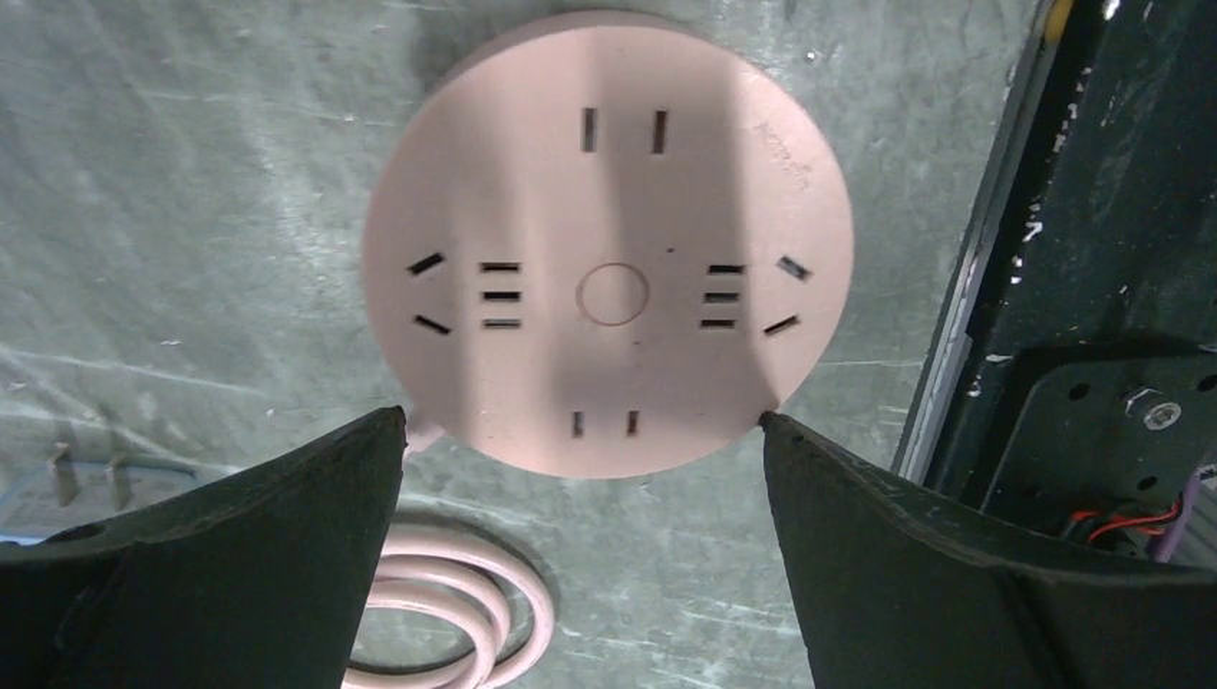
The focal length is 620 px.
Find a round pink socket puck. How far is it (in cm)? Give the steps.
Location: (610, 228)
Edges: (497, 458), (718, 47)
Span in the image = √((718 - 497)² + (458 - 47)²) = 467 px
Actual span ≈ 9.8 cm
Distance from the camera = focal length × actual span / span in the image = 620 × 9.8 / 467 = 13.0 cm
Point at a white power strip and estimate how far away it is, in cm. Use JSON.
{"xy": [69, 494], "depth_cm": 16.1}
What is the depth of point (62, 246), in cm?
14.0
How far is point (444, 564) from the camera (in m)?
0.196
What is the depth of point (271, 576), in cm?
9.1
